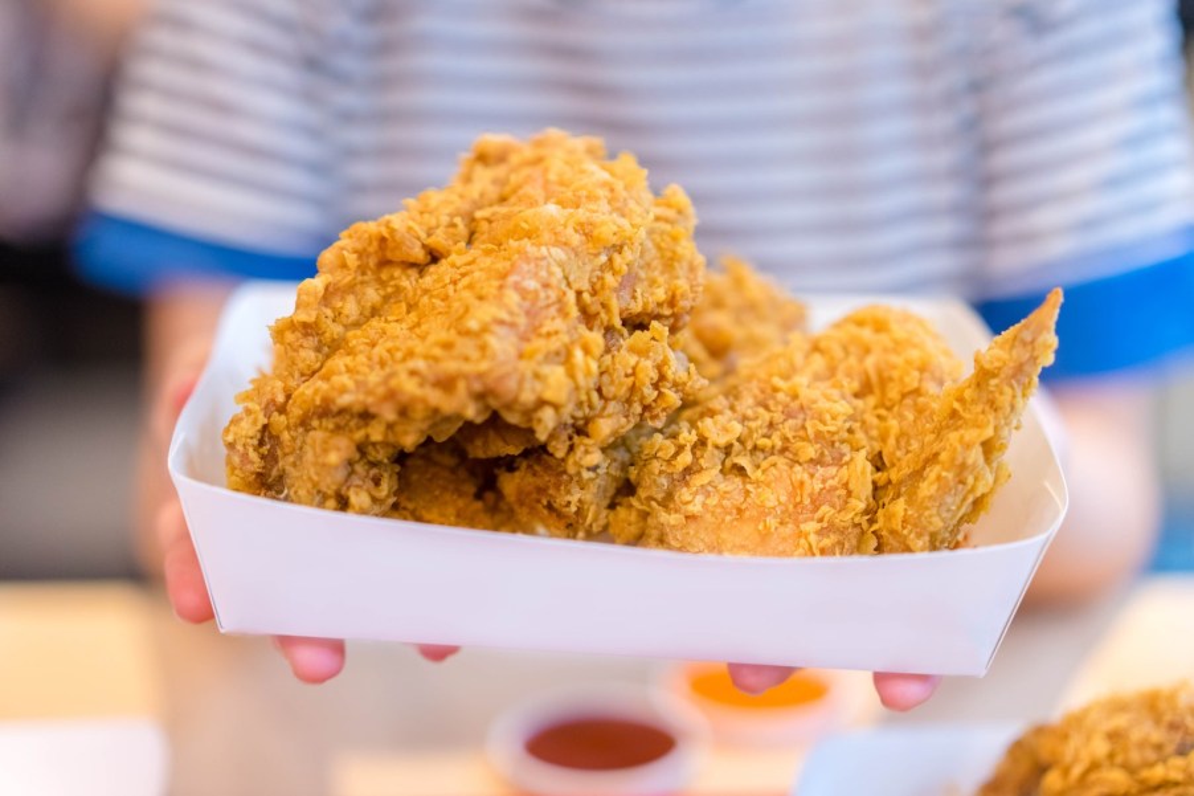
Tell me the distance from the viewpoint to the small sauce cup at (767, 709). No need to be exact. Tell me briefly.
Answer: Close to 52 cm.
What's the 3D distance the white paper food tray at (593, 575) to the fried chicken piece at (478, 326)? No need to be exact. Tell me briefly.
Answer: Straight line: 6 cm.
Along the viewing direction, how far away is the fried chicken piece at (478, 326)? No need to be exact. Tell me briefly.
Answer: About 34 cm from the camera.
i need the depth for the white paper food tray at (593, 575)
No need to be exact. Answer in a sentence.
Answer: I'd estimate 34 cm.
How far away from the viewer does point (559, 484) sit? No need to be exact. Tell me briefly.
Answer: Estimated at 37 cm.
